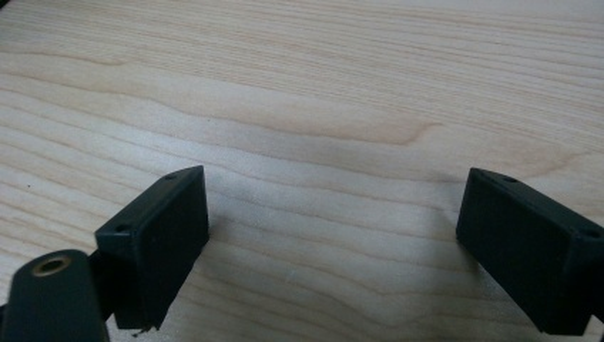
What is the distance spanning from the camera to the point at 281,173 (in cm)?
11.1

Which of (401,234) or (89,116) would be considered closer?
(401,234)

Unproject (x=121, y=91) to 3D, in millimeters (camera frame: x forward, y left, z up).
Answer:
(128, 75, 33)

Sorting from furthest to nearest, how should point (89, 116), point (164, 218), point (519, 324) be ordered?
point (89, 116) > point (519, 324) > point (164, 218)

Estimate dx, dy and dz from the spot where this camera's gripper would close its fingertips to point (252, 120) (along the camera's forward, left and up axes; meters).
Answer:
(0.009, 0.028, 0.026)

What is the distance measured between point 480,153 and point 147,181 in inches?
4.79

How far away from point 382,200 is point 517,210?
0.043 meters

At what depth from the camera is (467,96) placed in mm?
126

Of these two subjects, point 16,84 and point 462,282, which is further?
point 16,84

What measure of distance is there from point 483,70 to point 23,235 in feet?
0.604

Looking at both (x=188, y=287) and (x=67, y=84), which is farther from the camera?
(x=67, y=84)

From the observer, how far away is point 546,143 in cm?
11.6

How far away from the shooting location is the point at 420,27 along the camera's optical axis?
0.145 m

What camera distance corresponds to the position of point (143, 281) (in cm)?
6.0

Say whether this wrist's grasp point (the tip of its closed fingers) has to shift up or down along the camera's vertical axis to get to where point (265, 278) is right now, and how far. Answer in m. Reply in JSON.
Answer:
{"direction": "down", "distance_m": 0.026}

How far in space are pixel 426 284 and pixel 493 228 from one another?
1.11 inches

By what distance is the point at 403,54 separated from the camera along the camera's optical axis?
5.40 inches

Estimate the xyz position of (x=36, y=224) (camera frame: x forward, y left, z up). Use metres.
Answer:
(0.102, 0.088, -0.018)

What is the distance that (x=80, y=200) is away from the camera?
0.349 ft

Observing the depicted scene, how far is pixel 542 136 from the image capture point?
0.386 feet

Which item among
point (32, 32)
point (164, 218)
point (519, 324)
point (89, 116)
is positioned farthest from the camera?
point (32, 32)

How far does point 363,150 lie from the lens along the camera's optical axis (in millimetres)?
115

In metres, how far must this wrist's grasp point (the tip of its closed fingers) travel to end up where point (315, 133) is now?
0.022

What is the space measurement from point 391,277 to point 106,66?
14.4 cm

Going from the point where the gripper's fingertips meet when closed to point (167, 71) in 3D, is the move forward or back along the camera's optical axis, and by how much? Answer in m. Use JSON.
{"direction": "forward", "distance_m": 0.021}

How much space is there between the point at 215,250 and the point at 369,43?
110mm

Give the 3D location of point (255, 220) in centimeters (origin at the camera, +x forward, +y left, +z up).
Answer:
(10.3, 1.5, -1.6)
